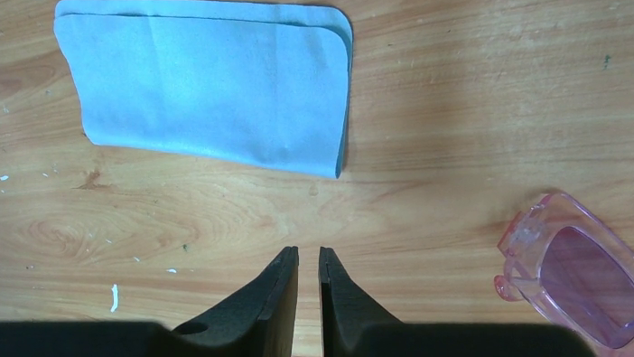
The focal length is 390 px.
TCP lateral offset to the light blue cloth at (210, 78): Left by 4.4 centimetres.
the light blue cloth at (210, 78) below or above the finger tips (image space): Above.
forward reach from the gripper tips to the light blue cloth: 7.1 centimetres.
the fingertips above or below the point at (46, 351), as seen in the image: Above.
